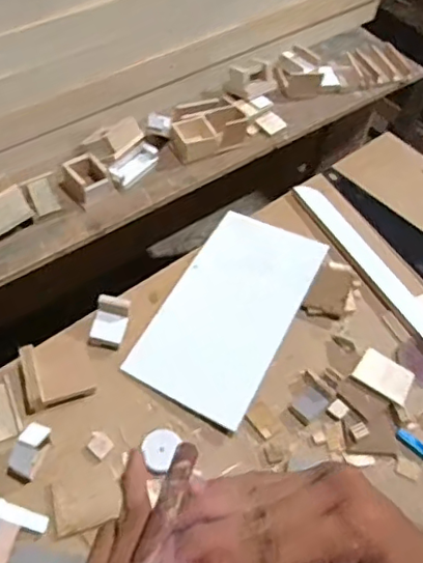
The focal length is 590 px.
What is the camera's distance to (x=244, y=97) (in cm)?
116.9

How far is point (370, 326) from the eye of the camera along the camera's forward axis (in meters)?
0.93

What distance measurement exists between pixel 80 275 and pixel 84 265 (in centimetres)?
1.8

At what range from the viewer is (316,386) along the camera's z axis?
864 millimetres

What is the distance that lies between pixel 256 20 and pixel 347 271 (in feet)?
1.82

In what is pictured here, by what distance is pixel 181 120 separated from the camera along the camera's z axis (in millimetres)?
1078

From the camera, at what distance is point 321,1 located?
1.23 meters

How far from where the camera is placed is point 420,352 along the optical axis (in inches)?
35.70

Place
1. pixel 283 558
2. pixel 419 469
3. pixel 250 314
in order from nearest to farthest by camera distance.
pixel 283 558 < pixel 419 469 < pixel 250 314

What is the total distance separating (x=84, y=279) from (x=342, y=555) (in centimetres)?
79.5

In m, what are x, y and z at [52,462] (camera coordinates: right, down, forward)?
(-0.206, 0.231, 0.791)

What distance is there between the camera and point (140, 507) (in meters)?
0.36

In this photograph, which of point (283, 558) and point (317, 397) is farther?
point (317, 397)

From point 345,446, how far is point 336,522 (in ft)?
1.85

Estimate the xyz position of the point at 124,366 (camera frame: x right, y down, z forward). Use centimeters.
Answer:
(-12.6, 12.1, 87.8)

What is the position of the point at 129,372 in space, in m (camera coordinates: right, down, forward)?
(-0.119, 0.130, 0.873)

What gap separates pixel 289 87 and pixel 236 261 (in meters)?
0.47

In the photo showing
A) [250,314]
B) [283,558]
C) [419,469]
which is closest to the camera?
[283,558]

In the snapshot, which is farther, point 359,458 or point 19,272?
point 19,272

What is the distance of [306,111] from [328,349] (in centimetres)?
56.3

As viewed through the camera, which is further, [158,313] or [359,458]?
[158,313]

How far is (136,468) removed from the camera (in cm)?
37.5

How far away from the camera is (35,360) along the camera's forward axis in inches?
33.26
